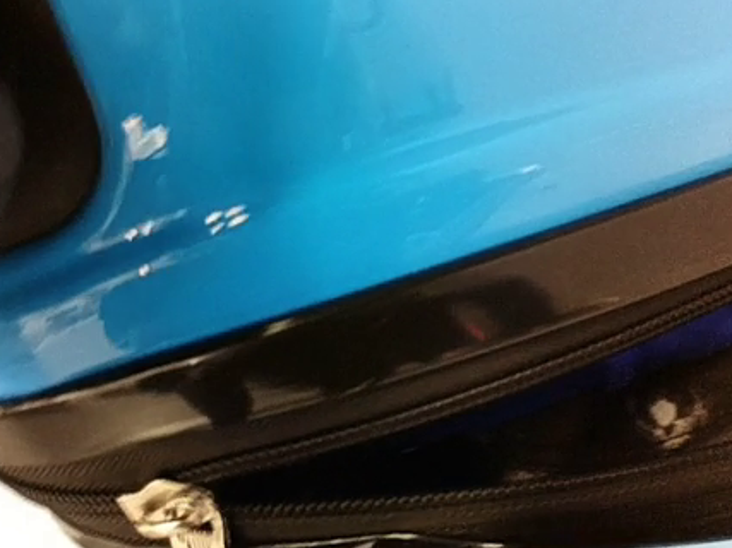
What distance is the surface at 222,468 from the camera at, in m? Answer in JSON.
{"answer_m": 0.082}
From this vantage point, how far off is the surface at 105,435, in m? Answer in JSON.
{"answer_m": 0.079}
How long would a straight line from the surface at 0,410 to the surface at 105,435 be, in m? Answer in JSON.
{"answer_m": 0.018}
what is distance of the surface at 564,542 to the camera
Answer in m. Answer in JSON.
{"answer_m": 0.082}
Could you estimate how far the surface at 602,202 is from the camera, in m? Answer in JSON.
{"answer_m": 0.068}
